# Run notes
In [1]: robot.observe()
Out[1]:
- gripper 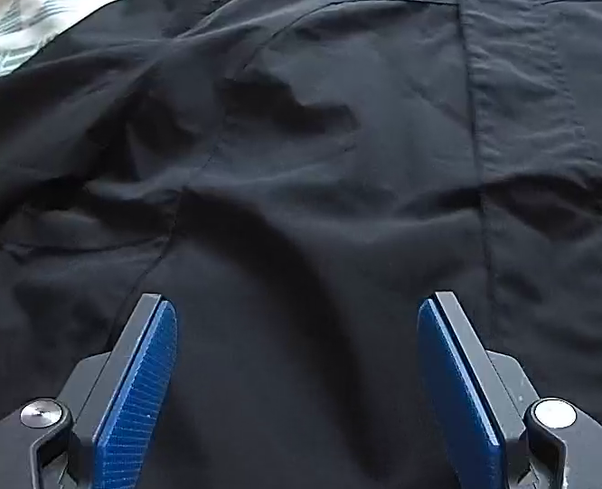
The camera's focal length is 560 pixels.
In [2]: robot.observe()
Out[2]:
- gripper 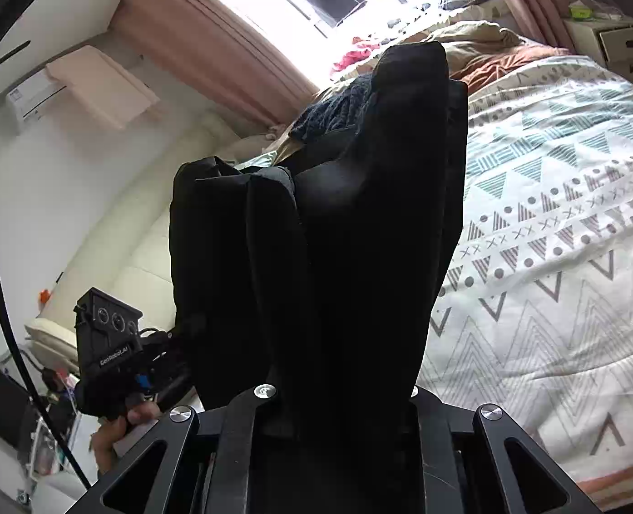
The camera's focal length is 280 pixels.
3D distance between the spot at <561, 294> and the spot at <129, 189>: 172.9 cm.
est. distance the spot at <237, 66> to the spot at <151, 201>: 95.7 cm.
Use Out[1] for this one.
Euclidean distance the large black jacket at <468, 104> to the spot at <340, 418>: 15.7 cm.
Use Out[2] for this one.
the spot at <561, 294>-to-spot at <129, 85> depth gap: 98.8 cm.
